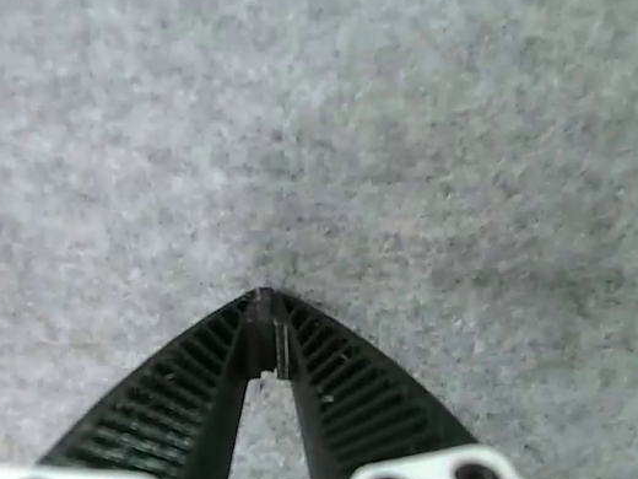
(1) The spot at (x=546, y=458) is how far from the camera? Use mm. Leave out the unit.
Solution: 144
(2) I want to know how far the spot at (x=284, y=147) is from the spot at (x=241, y=15). Use mm. Leave out the unit.
Solution: 27
(3) What depth would a depth sensor at the camera report for the spot at (x=171, y=269)? Use mm. Leave out the unit.
Solution: 122
(4) How far away does the spot at (x=1, y=74) sit from the point where this was shot? Use mm. Leave out the unit.
Solution: 106
(5) Range to the spot at (x=241, y=15)? Use mm. Leave out the unit.
Solution: 104
